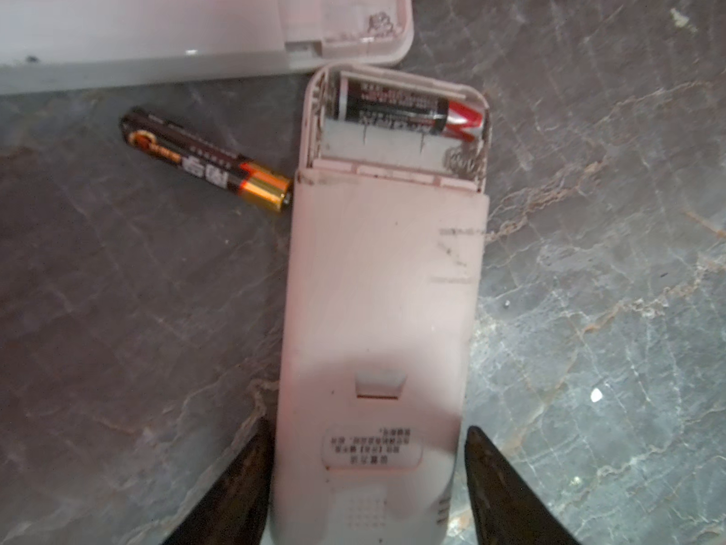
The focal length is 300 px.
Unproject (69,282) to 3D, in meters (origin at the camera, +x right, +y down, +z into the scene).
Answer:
(-0.083, 0.003, 0.089)

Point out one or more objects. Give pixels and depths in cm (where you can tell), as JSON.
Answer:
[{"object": "tabletop", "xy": [644, 282], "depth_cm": 10.9}, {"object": "remote", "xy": [380, 306]}, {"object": "seated battery", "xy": [400, 111], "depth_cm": 8.1}, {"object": "loose battery", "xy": [206, 160], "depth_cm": 8.3}]

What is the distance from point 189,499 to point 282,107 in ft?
0.383

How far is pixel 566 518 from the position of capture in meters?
0.114

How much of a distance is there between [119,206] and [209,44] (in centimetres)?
4.9

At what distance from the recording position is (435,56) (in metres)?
0.094

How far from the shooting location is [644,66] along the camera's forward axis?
10.2cm

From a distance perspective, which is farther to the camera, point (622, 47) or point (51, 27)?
point (622, 47)

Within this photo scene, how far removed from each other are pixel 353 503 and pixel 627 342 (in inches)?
4.30

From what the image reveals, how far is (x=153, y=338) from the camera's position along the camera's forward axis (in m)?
0.093

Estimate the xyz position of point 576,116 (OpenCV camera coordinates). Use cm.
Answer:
(7.2, -4.9, 10.1)

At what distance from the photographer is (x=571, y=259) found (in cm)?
10.5

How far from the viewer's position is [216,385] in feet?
0.314

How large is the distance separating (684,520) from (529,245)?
12.5cm

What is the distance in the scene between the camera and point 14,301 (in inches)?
3.45

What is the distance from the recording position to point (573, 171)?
0.103 meters

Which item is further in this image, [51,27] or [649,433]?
[649,433]

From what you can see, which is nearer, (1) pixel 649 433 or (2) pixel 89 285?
(2) pixel 89 285
